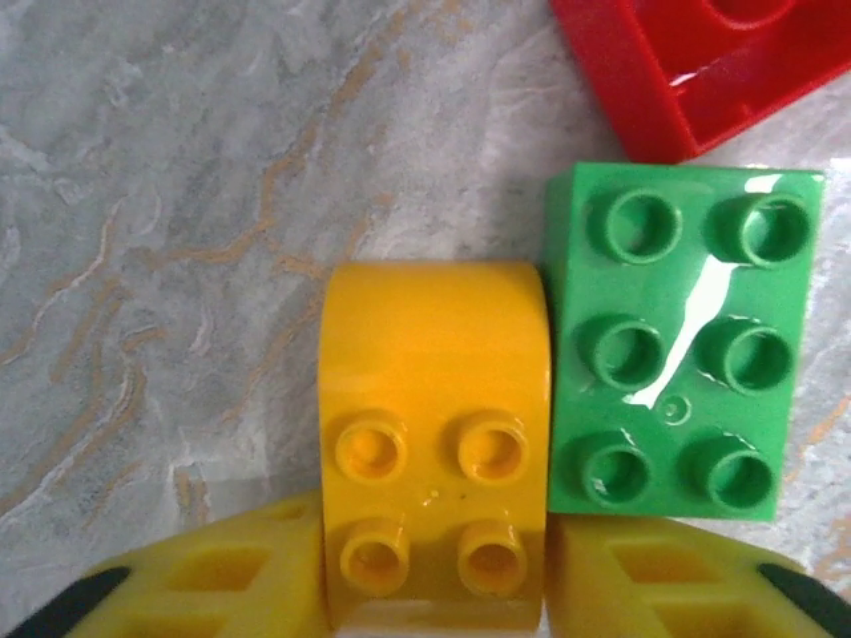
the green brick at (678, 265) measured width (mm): 31
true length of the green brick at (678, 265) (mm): 46
